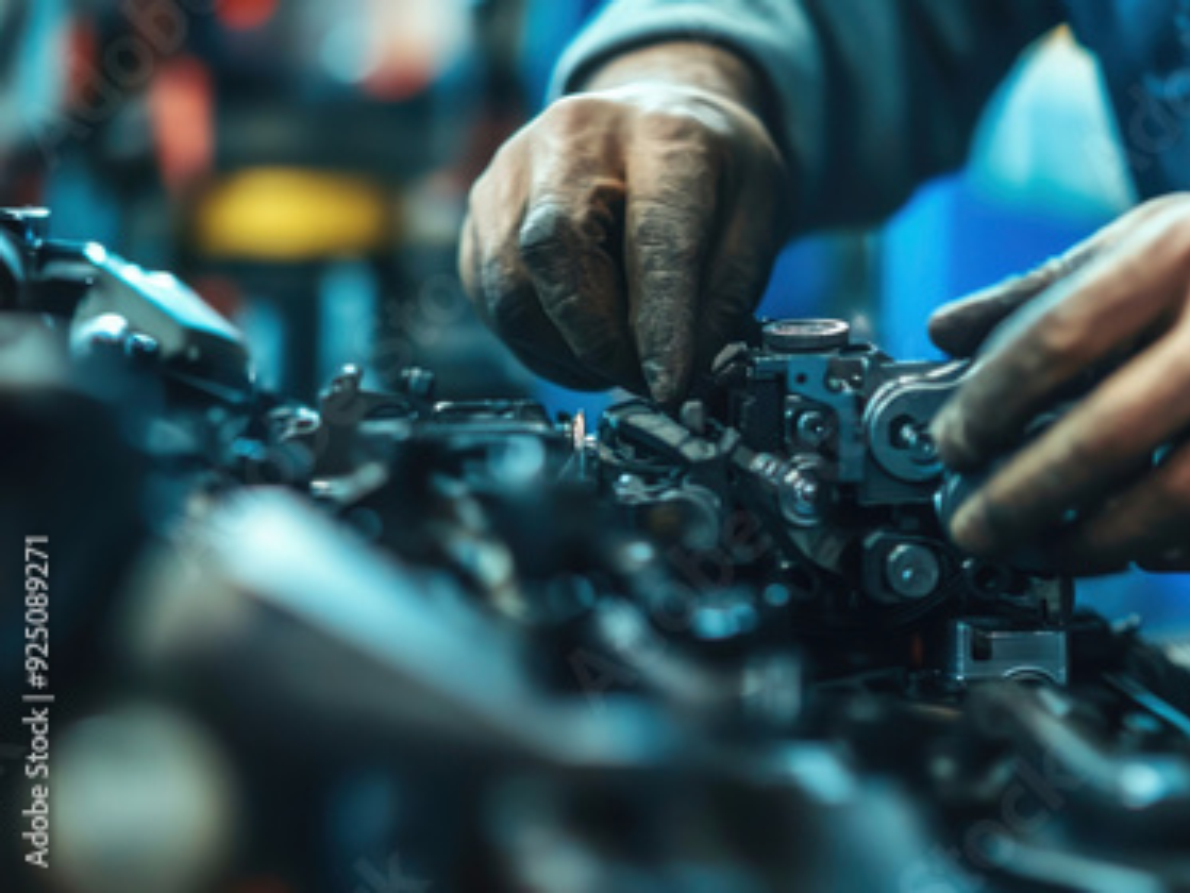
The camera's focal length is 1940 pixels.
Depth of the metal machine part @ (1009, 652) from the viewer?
656mm

